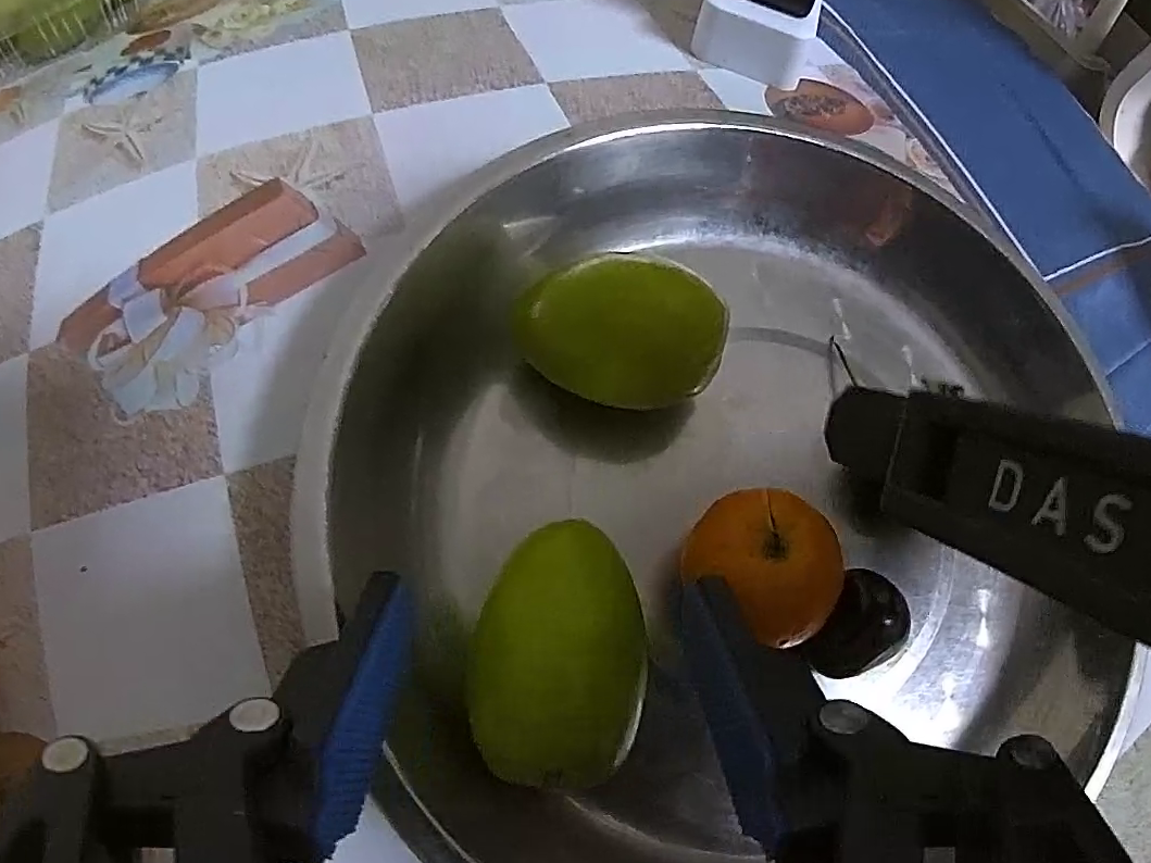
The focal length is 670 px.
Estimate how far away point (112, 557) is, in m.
0.148
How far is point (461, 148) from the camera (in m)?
0.214
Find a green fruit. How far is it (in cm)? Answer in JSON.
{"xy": [557, 645], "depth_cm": 11.6}
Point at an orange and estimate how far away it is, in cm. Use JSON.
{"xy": [774, 547], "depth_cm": 13.1}
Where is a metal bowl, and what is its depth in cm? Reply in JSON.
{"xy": [435, 453], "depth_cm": 16.1}
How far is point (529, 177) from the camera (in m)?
0.170
